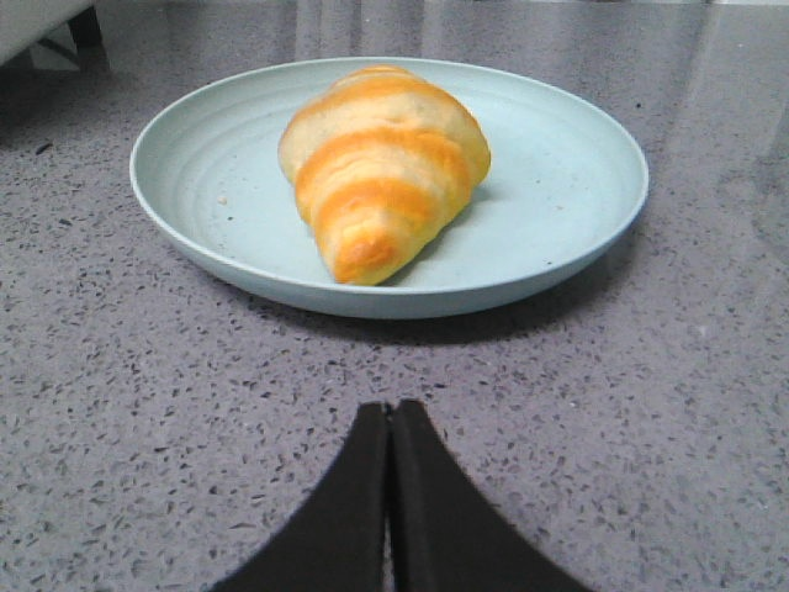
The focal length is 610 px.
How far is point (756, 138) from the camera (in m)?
0.32
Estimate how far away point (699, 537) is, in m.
0.14
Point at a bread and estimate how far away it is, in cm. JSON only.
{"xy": [382, 172], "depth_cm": 20.7}
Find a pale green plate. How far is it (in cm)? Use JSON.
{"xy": [196, 185], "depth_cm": 25.4}
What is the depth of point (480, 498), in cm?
8.0
